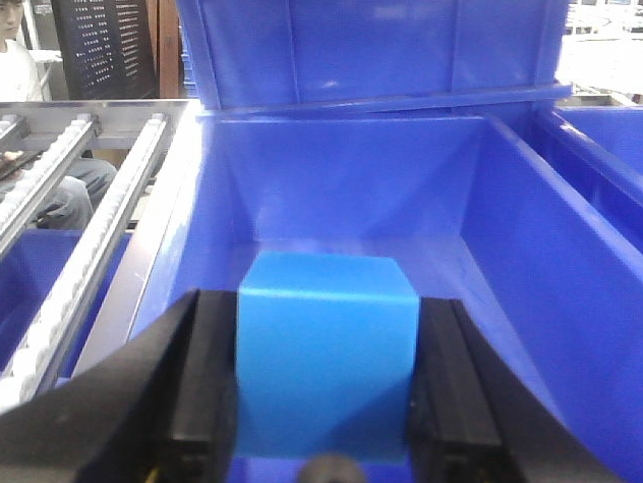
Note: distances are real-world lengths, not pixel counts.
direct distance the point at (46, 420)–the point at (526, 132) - 653 mm.
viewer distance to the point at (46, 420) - 66 mm.
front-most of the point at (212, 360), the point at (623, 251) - The point at (212, 360).
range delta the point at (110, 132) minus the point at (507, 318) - 487 mm.
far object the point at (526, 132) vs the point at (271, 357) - The point at (526, 132).
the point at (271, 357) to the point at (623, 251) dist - 357 mm.
